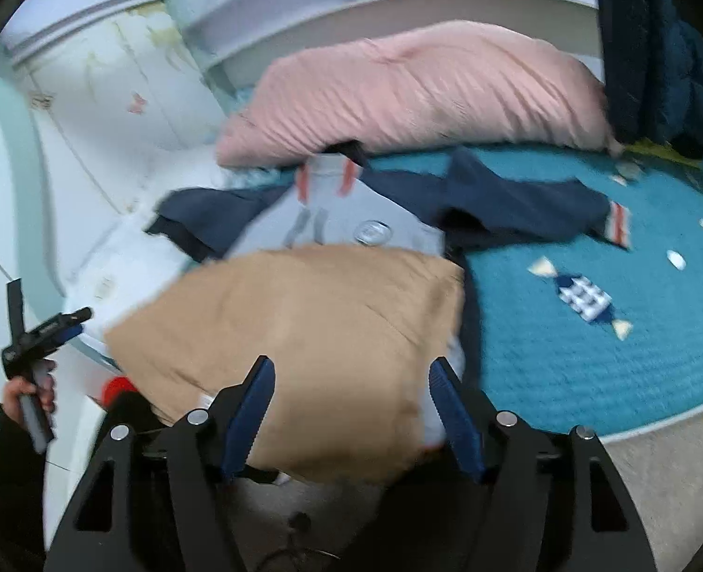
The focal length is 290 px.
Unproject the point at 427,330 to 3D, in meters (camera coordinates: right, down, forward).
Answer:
(0.073, 0.043, 0.267)

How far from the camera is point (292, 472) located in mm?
210

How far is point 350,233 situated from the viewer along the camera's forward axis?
0.451 meters

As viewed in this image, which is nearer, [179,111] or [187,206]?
[187,206]

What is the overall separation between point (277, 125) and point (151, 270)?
44.4cm

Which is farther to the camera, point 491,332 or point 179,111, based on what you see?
point 179,111

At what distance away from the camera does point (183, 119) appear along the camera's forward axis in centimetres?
86.9

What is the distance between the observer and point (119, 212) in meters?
0.680

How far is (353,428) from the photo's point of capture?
8.36 inches

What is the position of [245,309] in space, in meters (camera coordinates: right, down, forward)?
(-0.118, 0.026, 0.306)

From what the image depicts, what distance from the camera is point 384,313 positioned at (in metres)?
0.267

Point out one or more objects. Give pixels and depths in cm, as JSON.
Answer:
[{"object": "tan jacket", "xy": [303, 339], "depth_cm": 25.8}, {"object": "bed", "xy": [560, 357], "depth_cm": 26.4}, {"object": "pink quilt", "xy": [420, 86], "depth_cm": 46.4}]

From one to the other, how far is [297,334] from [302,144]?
50.3 cm

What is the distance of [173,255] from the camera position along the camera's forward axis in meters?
0.577

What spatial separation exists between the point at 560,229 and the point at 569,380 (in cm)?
22.5

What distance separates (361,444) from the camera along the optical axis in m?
0.209

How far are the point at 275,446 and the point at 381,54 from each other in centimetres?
80.1

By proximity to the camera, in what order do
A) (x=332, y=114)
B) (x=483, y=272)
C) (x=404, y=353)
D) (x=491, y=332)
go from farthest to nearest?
(x=332, y=114)
(x=483, y=272)
(x=491, y=332)
(x=404, y=353)
